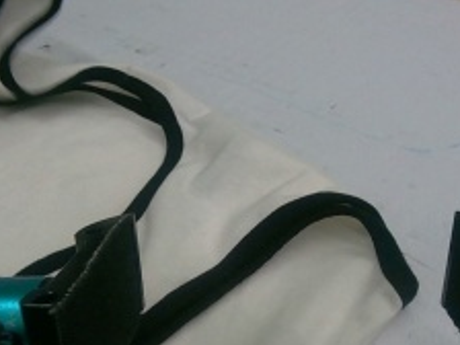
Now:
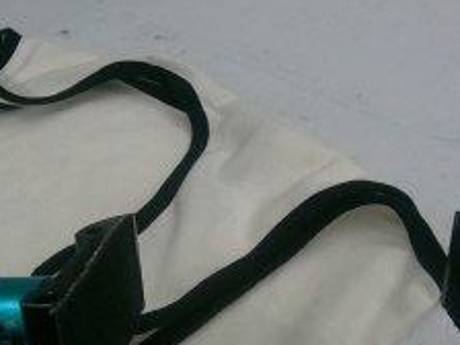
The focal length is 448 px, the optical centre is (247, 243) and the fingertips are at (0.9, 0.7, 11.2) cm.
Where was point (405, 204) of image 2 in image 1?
[371, 215]
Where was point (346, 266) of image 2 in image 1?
[310, 277]
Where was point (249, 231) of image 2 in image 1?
[218, 243]
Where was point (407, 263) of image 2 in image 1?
[371, 274]
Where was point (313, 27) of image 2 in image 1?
[290, 40]
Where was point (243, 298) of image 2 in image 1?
[209, 311]
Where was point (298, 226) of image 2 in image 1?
[266, 238]
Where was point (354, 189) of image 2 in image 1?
[321, 201]
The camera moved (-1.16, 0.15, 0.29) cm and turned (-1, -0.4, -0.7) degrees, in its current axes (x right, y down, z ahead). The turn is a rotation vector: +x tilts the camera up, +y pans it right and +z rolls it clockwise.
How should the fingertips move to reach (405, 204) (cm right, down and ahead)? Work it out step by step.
In image 1: (371, 215)
Lens distortion: small
Without the rotation = (371, 215) rotated by (1, 0.4, 0.7) degrees = (375, 209)
Shift in x = 375 - 405 = -30 px
Pixels from centre = 375 - 247 = 128 px
Depth = (focal length * move right - pixels from centre * move ahead) / shift = (448 * (-1.16) - 128 * 0.29) / (-30) = (-519.68 - 37.12) / (-30) = -556.8 / (-30) = 18.6 cm
Right of the camera = (x - centre x) * depth / focal length = (405 - 247) * 18.6 / 448 = 6.6 cm
Down from the camera = (y - centre y) * depth / focal length = (204 - 243) * 18.6 / 448 = -1.6 cm
Offset = (right, down, depth) - fingertips = (6.6, -1.6, 18.6) - (0.9, 0.7, 11.2) = (5.7, -2.3, 7.4) cm
Would the fingertips close on that exact spot? no
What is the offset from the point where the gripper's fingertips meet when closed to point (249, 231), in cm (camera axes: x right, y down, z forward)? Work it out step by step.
In image 1: (218, 243)
Lens distortion: small
Without the rotation = (218, 243) rotated by (1, 0.4, 0.7) degrees = (221, 235)
Shift in x = 221 - 249 = -28 px
Pixels from centre = 221 - 247 = -26 px
Depth = (focal length * move right - pixels from centre * move ahead) / shift = (448 * (-1.16) - (-26) * 0.29) / (-28) = (-519.68 - (-7.54)) / (-28) = -512.14 / (-28) = 18.3 cm
Right of the camera = (x - centre x) * depth / focal length = (249 - 247) * 18.3 / 448 = 0.1 cm
Down from the camera = (y - centre y) * depth / focal length = (231 - 243) * 18.3 / 448 = -0.5 cm
Offset = (right, down, depth) - fingertips = (0.1, -0.5, 18.3) - (0.9, 0.7, 11.2) = (-0.8, -1.2, 7.1) cm
Would the fingertips close on that exact spot? no
